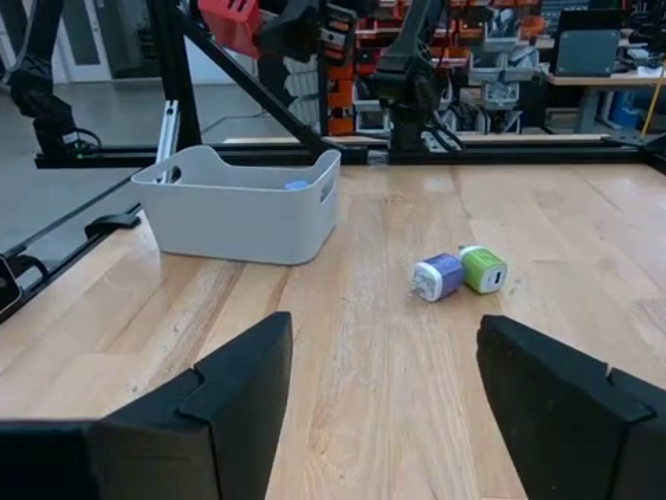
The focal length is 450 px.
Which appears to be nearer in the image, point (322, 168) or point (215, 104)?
point (322, 168)

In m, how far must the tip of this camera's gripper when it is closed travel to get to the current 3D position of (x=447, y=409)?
0.200

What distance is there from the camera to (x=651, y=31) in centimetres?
288.5

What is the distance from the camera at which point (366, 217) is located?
56.3 centimetres

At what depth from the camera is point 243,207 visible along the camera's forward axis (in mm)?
437

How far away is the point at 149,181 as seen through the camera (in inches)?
18.88

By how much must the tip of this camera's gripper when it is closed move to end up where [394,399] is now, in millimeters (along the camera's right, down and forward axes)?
(28, 78, 183)

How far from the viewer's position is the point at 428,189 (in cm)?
65.3

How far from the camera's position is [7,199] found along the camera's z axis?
262.2 cm

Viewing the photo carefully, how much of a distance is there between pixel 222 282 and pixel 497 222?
0.326m

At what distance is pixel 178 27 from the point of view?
69.7 centimetres

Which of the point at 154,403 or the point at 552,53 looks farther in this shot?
the point at 552,53

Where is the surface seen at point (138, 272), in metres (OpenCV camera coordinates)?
(-0.197, 0.023, 0.457)

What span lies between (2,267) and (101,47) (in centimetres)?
523.8

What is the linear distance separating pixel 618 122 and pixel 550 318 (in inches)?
142.73

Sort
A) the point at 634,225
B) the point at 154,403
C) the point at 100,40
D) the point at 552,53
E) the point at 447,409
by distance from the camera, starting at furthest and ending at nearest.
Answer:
the point at 100,40 > the point at 552,53 > the point at 634,225 > the point at 447,409 > the point at 154,403

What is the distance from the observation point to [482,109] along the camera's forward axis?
8.860 ft

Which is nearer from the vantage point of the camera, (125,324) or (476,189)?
(125,324)

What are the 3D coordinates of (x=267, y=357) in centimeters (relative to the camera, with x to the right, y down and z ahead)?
(-1.2, 2.0, 8.2)

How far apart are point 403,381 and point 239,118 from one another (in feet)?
10.542

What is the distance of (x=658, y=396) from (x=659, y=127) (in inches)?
155.09

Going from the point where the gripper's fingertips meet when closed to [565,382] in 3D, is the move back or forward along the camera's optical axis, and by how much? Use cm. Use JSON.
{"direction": "back", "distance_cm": 4.0}

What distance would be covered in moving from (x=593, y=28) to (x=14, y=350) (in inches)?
113.21

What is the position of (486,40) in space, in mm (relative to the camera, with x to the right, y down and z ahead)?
(907, -1234, 2640)

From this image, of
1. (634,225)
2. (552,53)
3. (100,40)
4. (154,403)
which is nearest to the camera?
(154,403)

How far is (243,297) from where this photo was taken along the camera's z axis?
40.7 centimetres

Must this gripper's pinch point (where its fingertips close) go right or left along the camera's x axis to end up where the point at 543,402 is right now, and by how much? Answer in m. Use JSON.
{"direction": "right", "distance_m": 0.024}
